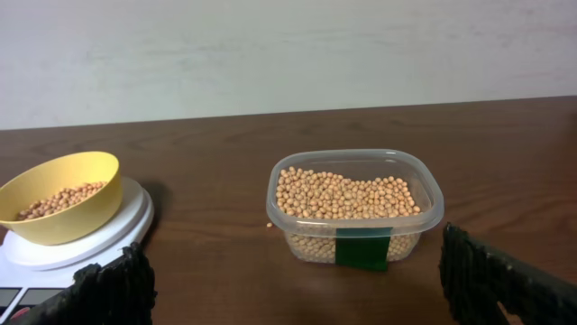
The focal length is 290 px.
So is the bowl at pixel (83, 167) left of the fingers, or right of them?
left

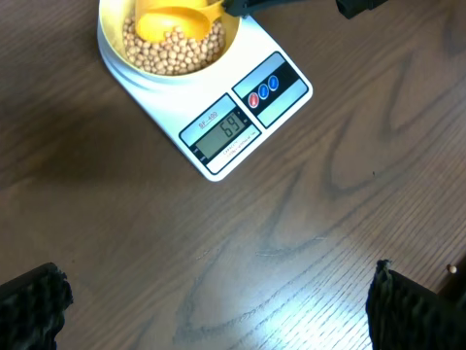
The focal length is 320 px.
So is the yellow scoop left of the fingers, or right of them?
left

